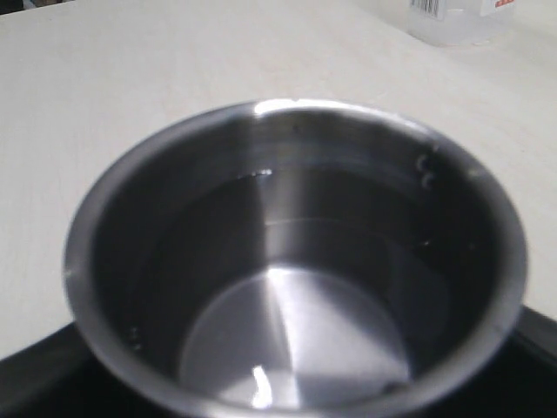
pixel (131, 85)/pixel (244, 37) farther from lens: pixel (244, 37)
depth at pixel (382, 96) (mm): 261
more distant: pixel (58, 314) or pixel (272, 121): pixel (58, 314)
true distance pixel (507, 163) to pixel (272, 121) (mm): 151
camera-to-pixel (507, 163) distance (mm): 205
pixel (56, 230) depth value (mm): 197
